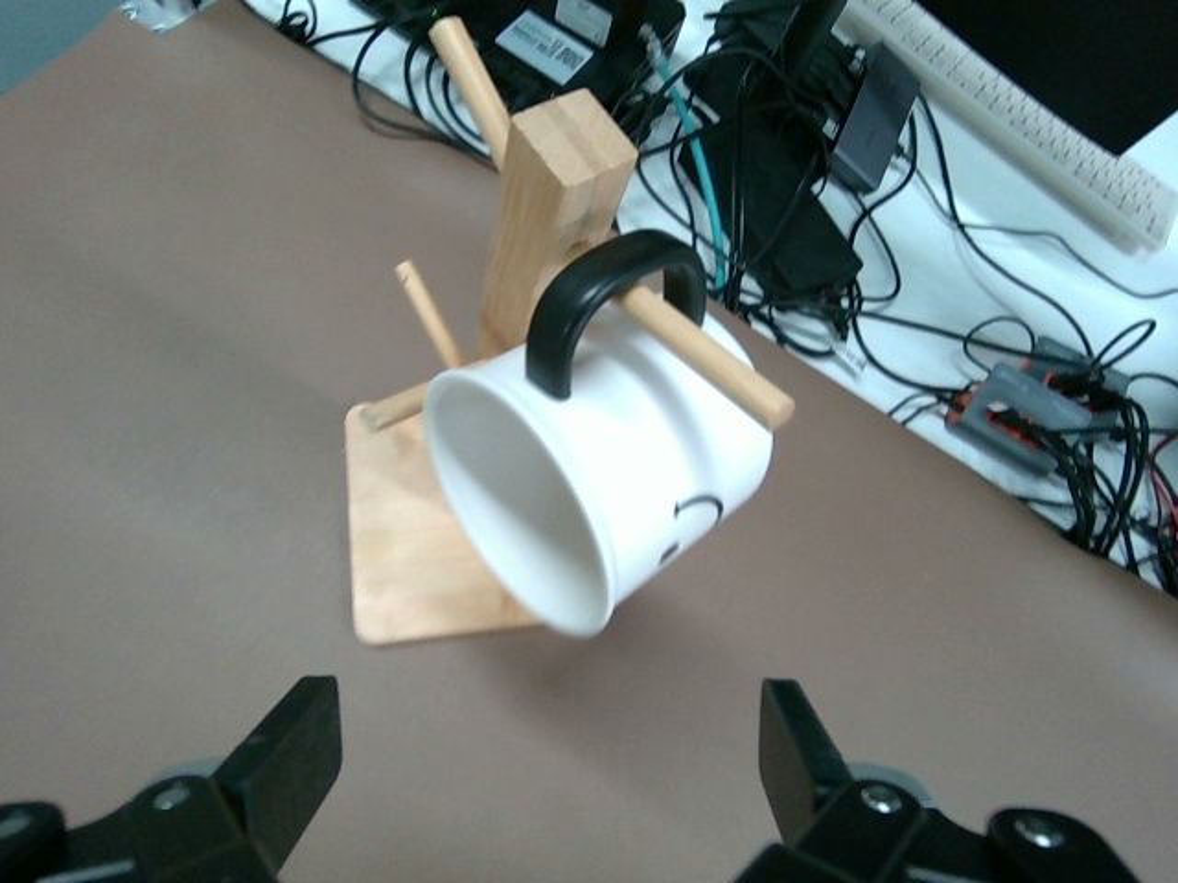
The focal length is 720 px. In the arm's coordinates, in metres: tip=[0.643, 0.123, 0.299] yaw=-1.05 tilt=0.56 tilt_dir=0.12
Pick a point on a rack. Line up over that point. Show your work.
Rack: pixel (427, 556)
Going straight down, the gripper lands at: (465, 750)
Gap right in the picture ~ -0.031 m
Gap up in the picture ~ 0.116 m
Picture right, in the arm's axes = (cos(yaw), sin(yaw)) = (cos(-1.05), sin(-1.05)) = (0.498, -0.867)
Picture up, in the arm's axes = (-sin(yaw), cos(yaw)) = (0.867, 0.498)
Move = gap right * picture right + gap up * picture up = -0.031 * (0.498, -0.867) + 0.116 * (0.867, 0.498) = (0.085, 0.085) m
New position = tip + move = (0.643, 0.123) + (0.085, 0.085) = (0.728, 0.208) m
Distance to move = sqrt(0.085**2 + 0.085**2) = 0.120 m
Lined up before the move (within 0.02 m)? 0.120 >= 0.02, so no
